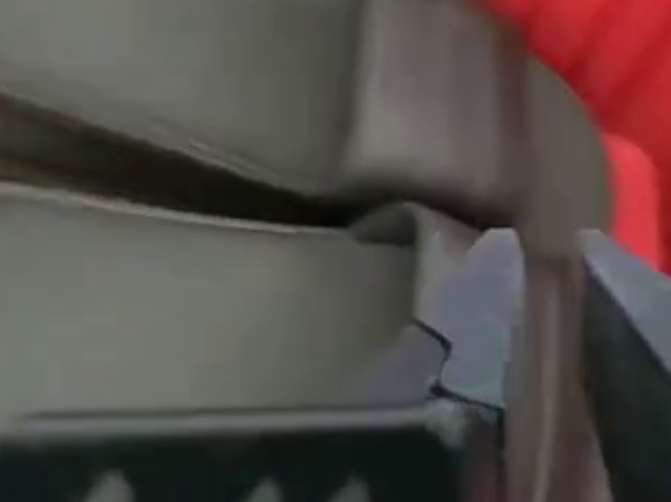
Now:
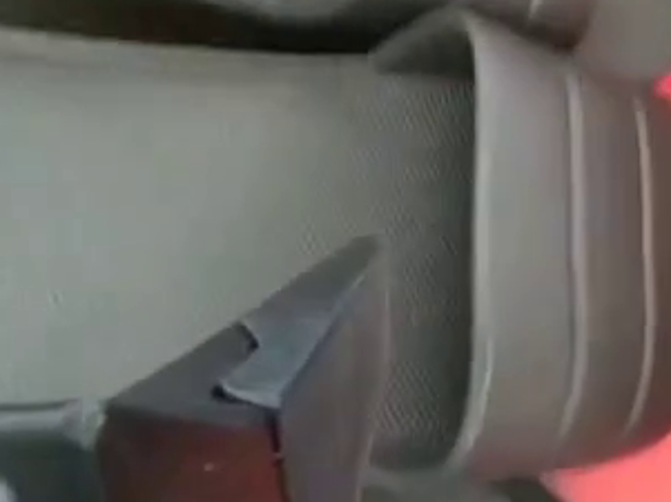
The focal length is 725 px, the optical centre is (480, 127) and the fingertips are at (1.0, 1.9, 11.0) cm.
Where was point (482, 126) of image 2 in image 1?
[421, 292]
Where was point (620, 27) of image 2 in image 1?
[558, 208]
